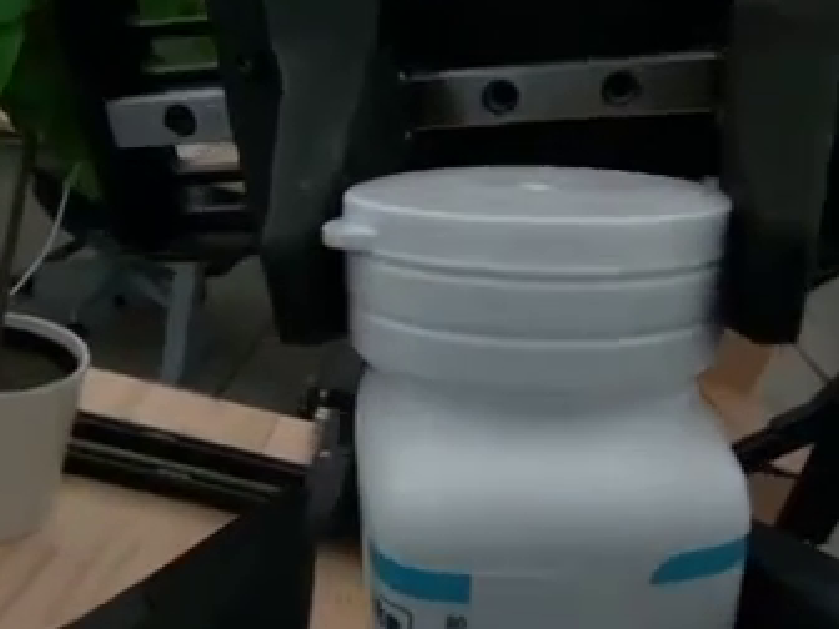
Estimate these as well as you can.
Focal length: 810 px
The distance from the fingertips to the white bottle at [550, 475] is 3 cm.
